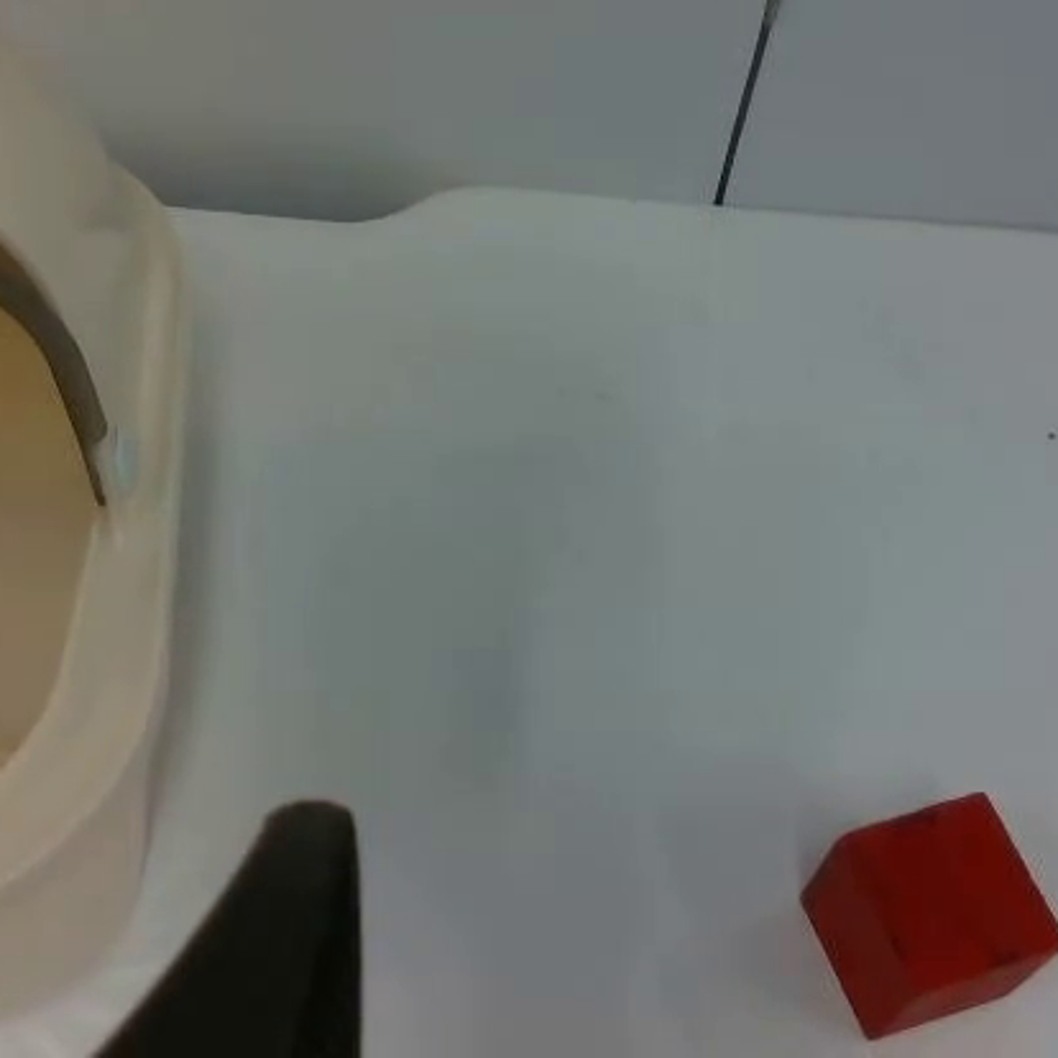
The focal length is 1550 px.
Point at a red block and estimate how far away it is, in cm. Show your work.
Location: (931, 908)
Edge pixels: (828, 961), (1026, 866)
Apparent span = √((1026 − 828)² + (961 − 866)²) = 220 px
True span ≈ 6.9 cm
Depth = focal length × true span ÷ apparent span = 1550 × 6.9 ÷ 220 = 48.6 cm
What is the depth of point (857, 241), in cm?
68.5
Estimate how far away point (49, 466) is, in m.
0.589
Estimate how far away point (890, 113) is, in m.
0.642
